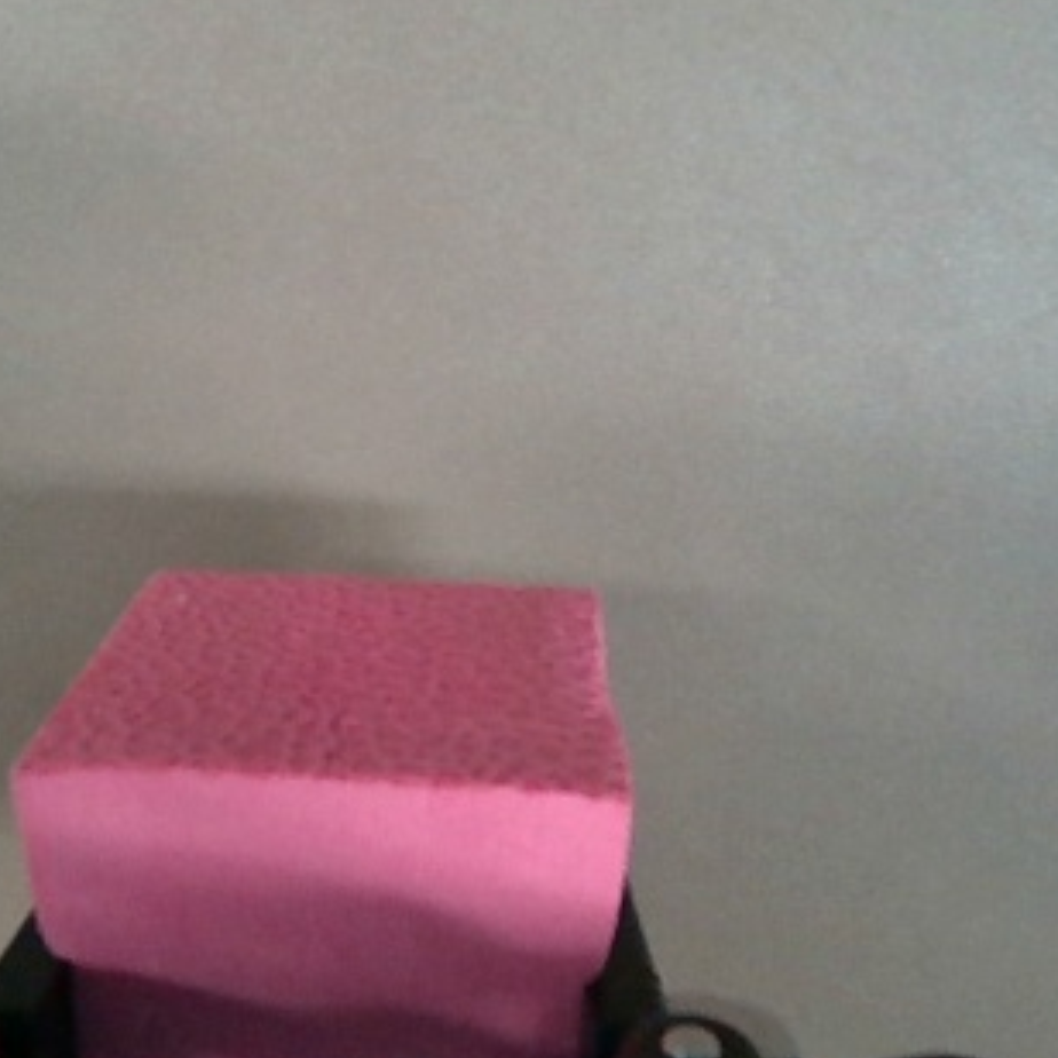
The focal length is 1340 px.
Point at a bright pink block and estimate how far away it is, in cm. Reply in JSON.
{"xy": [328, 802], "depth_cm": 12.1}
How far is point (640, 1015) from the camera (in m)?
0.123
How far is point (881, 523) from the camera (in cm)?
23.8
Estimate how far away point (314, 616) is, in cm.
15.8
